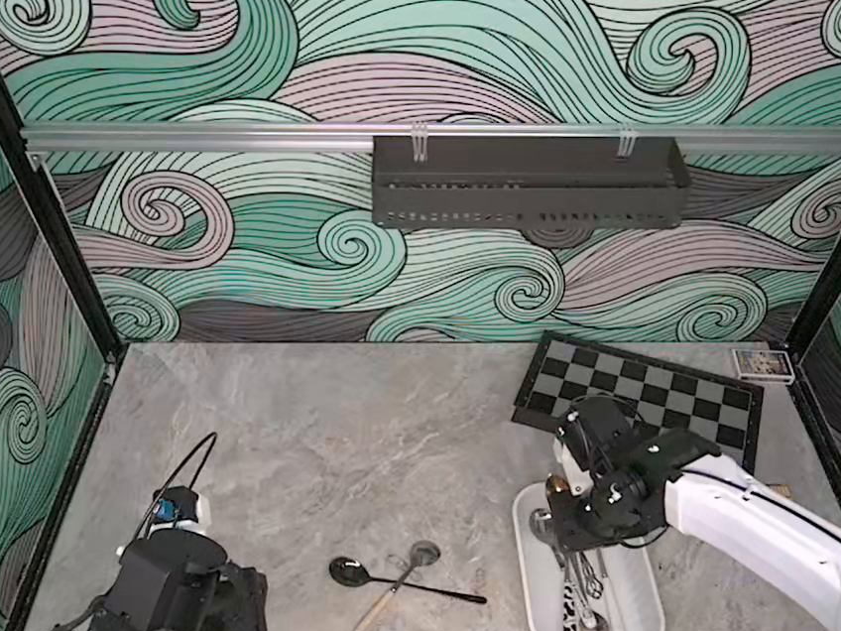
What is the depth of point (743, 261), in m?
1.166
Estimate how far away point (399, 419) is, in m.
1.141
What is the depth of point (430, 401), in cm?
116.2
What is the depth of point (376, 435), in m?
1.124
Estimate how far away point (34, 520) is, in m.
1.047
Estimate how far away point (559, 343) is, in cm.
119.7
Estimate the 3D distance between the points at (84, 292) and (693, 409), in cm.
98.0
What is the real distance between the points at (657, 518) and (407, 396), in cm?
60.9
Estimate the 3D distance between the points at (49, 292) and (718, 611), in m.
1.058
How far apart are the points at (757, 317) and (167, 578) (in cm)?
110.4
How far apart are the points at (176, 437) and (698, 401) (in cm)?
81.2
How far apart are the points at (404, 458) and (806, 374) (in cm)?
73.8
